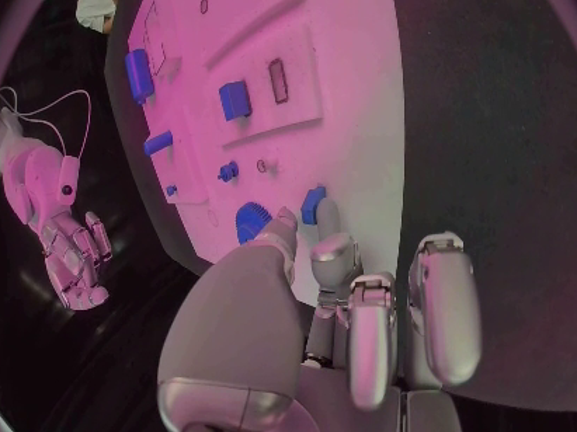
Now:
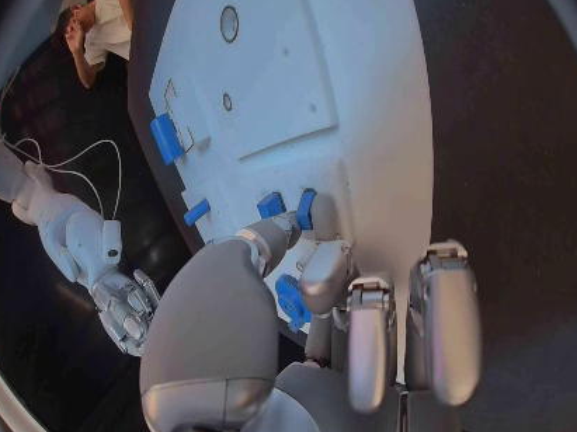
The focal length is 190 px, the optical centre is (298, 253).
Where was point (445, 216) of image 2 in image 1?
[419, 65]
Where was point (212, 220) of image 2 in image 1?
[174, 155]
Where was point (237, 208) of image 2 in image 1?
[200, 129]
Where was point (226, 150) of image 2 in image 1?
[195, 63]
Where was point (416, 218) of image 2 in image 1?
[388, 70]
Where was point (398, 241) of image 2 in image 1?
[371, 104]
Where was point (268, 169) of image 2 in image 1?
[235, 61]
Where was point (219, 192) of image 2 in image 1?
[183, 119]
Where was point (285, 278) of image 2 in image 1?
[245, 204]
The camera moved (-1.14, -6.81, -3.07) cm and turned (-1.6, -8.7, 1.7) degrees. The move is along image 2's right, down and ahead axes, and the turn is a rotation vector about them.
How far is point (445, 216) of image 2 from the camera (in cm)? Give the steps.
Same point in image 1: (419, 65)
Lens distortion: too large to triangulate
Depth by eye ~ 8.8 cm
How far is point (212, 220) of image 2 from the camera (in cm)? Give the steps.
Same point in image 1: (174, 155)
Lens distortion: too large to triangulate
Depth by eye ~ 26.9 cm
